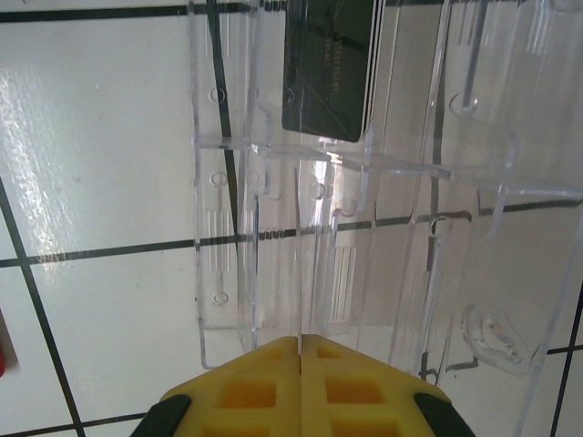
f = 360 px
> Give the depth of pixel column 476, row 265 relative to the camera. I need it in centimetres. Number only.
19.9
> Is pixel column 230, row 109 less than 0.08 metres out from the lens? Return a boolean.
false
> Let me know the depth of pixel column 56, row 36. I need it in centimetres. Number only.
14.0
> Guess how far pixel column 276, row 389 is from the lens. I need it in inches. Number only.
2.6
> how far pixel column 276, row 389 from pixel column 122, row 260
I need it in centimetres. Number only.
13.1
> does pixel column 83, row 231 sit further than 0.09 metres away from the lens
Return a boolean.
true
